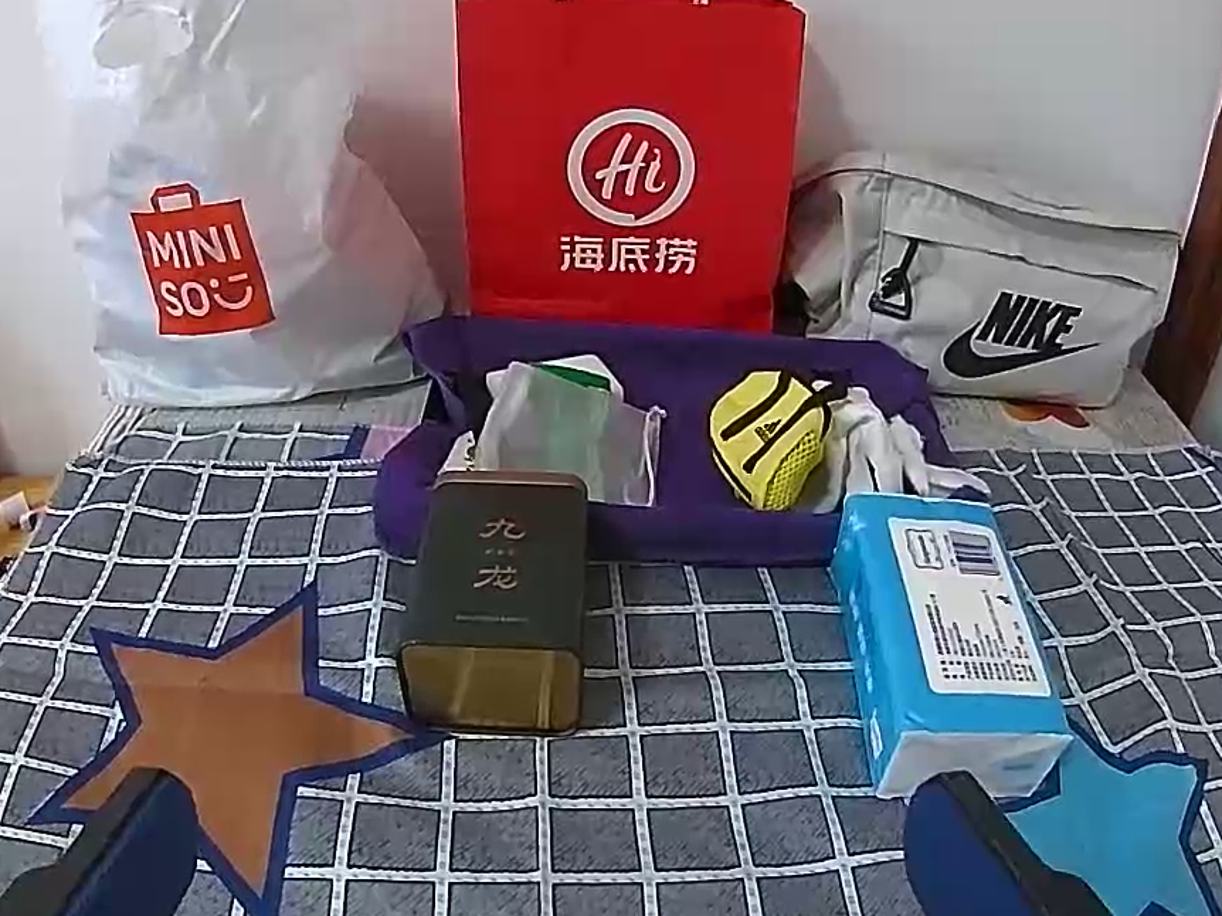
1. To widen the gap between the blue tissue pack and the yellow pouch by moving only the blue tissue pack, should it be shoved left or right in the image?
right
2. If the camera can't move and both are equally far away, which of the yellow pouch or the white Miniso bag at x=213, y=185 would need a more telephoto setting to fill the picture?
the yellow pouch
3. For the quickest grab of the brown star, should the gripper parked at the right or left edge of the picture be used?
left
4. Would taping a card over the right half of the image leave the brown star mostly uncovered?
yes
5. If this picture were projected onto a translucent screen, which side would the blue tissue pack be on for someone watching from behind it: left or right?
left
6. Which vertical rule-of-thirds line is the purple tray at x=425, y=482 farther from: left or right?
right
